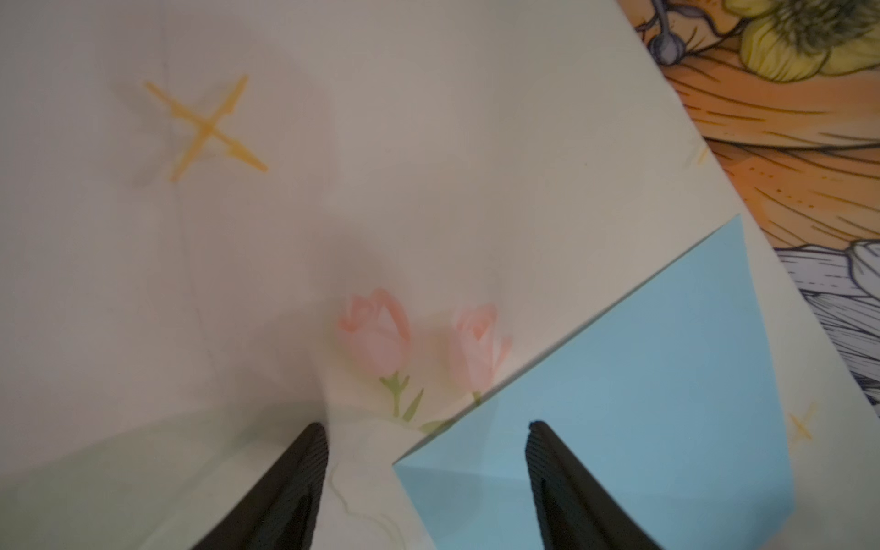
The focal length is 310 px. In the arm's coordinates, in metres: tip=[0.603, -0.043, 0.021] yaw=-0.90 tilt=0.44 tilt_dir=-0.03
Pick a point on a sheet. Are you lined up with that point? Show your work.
Sheet: at (642, 404)
Spot straight below the gripper: (423, 421)
Offset right in the picture ≈ 0.109 m
Offset up in the picture ≈ -0.017 m, after correcting for the viewing angle (in raw pixels, the point is above the landing spot)
Picture right, in the arm's axes = (cos(yaw), sin(yaw)) = (cos(-0.90), sin(-0.90)) = (0.622, -0.783)
Picture up, in the arm's axes = (-sin(yaw), cos(yaw)) = (0.783, 0.622)
Move = offset right × picture right + offset up × picture up = 0.109 × (0.622, -0.783) + (-0.017) × (0.783, 0.622) = (0.054, -0.096) m
Target = tip + move = (0.603, -0.043) + (0.054, -0.096) = (0.657, -0.139) m
Length of the move = √(0.054² + (-0.096)²) = 0.110 m
Lined up (within 0.02 m)? 0.110 ≥ 0.02, so no
